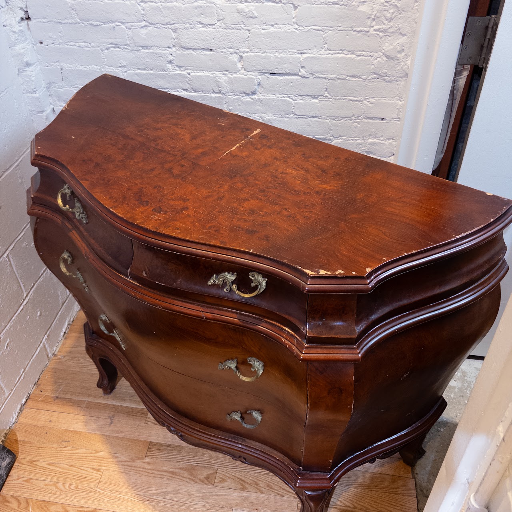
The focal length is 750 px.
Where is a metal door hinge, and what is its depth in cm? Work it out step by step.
Pixel: (477, 40)
Edge pixels: (469, 65), (487, 16)
Size in the image = sqrt((487 - 469)^2 + (65 - 16)^2) = 52 px
Actual size: about 11.8 cm
Depth = focal length * actual size / size in the image = 750 * 11.8 / 52 = 170.2 cm
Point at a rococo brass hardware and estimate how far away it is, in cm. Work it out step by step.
Pixel: (231, 277)
Edge pixels: (208, 280), (266, 285)
Size in the image = sqrt((266 - 208)^2 + (285 - 280)^2) = 58 px
Actual size: about 10.7 cm
Depth = focal length * actual size / size in the image = 750 * 10.7 / 58 = 138.4 cm
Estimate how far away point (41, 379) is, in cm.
222.1
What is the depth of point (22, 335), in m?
2.122
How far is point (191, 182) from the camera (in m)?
1.505
